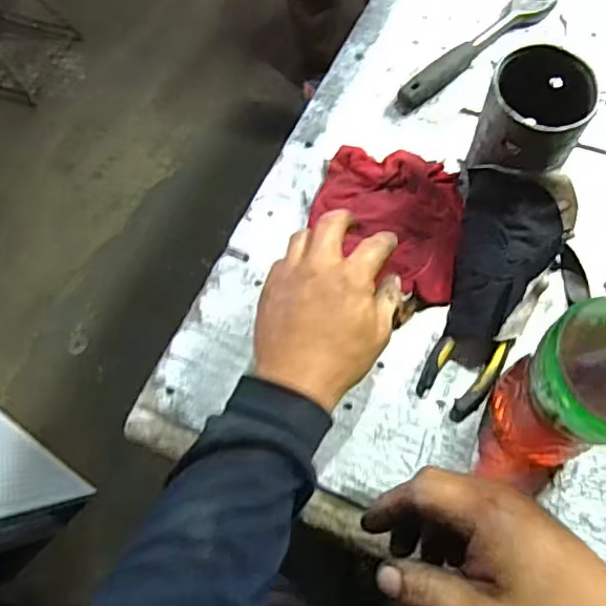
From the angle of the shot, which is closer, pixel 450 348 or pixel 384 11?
pixel 450 348

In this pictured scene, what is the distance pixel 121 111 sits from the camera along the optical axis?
66.52 inches

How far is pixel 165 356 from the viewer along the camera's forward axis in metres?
0.544

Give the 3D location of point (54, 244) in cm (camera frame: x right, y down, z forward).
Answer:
(-60.0, -15.5, 156.2)

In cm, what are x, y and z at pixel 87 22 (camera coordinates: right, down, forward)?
(-61.2, -81.0, 172.1)

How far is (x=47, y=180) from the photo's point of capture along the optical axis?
166.0 cm

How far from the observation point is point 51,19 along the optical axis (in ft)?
5.579

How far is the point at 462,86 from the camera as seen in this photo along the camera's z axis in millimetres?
600

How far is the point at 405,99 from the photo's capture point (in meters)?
0.580

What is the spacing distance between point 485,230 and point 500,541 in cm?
28.3

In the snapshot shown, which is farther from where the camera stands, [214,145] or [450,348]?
[214,145]

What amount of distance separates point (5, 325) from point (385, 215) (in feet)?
4.124

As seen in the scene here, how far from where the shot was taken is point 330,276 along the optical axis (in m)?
0.417

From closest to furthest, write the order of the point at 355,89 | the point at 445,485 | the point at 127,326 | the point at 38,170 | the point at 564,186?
the point at 445,485
the point at 564,186
the point at 355,89
the point at 127,326
the point at 38,170

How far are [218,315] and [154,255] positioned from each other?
3.196 ft

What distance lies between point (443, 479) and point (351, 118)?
0.387 m

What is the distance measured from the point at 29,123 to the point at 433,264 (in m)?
1.533

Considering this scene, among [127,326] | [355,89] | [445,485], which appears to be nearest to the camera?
[445,485]

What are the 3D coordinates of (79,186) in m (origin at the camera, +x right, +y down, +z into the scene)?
(-0.574, -0.313, 1.627)

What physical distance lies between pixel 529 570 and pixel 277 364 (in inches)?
7.55

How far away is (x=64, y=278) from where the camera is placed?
1.519m

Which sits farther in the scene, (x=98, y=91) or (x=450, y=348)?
(x=98, y=91)

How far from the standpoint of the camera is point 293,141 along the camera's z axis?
59.9cm
